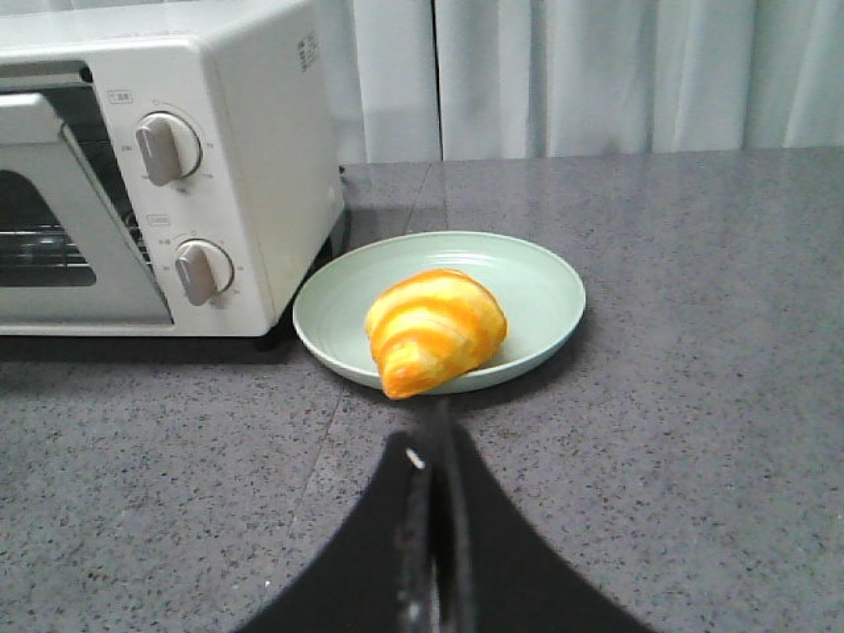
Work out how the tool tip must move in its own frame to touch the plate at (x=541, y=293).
Right: 8.3 centimetres, then down: 8.7 centimetres, then forward: 34.0 centimetres.
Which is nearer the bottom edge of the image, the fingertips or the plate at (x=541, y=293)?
The fingertips.
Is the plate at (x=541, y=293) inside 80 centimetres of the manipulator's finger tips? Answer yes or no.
Yes.
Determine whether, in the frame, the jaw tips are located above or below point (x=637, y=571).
Above.
